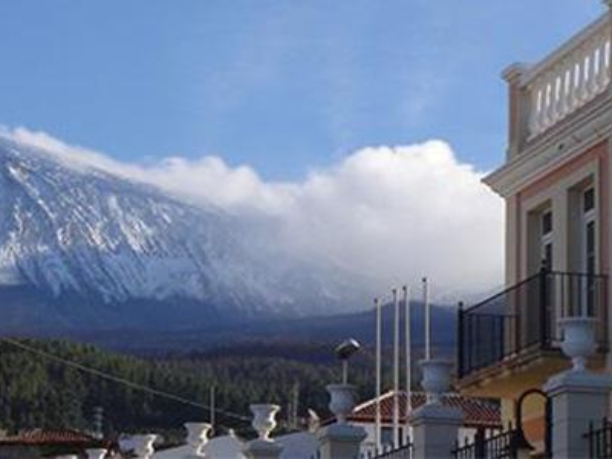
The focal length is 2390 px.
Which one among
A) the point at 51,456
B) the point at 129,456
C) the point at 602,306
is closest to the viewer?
the point at 602,306

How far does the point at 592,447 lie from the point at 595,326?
5.69m

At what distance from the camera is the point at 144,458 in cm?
3091

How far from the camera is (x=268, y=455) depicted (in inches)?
995

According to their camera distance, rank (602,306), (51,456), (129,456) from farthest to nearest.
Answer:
(51,456) → (129,456) → (602,306)

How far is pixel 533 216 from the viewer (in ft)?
86.5

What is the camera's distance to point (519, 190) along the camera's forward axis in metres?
26.6

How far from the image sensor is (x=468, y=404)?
6151 cm

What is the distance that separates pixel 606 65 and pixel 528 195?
2517 mm

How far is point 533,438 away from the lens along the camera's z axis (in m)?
25.8

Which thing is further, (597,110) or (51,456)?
(51,456)

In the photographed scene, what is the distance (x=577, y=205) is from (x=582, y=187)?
0.82ft

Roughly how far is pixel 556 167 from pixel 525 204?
1036 millimetres

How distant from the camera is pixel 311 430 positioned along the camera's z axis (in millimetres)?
64226

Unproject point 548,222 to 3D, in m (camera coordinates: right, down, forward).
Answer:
(2.67, -0.08, 26.22)

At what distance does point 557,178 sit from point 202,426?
5.65 meters

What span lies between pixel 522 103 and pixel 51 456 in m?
46.7

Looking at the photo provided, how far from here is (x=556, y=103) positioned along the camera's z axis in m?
25.7

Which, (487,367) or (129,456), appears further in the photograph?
(129,456)

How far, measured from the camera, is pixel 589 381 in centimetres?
1815

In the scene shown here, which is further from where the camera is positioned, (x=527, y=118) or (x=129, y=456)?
(x=129, y=456)

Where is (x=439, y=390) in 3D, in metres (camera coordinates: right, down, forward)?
(1.26, 1.51, 22.39)

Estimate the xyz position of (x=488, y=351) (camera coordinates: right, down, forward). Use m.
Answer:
(1.98, 1.32, 25.79)
